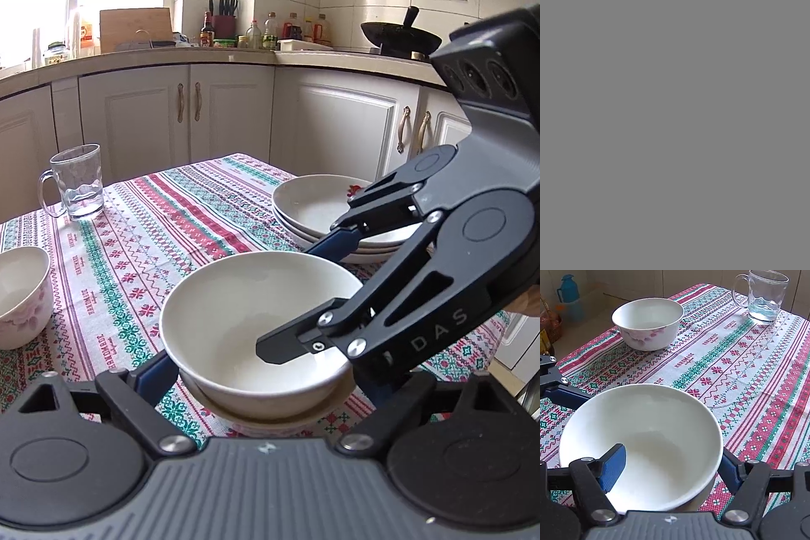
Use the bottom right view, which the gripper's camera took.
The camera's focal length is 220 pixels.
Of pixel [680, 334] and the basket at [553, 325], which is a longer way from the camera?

The basket at [553, 325]

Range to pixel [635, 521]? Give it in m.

0.053m

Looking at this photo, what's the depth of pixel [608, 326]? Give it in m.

1.414m

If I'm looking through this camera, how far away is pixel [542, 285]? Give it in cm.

127.1cm

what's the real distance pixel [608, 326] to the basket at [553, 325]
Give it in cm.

37.6cm

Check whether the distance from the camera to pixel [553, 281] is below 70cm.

Nope

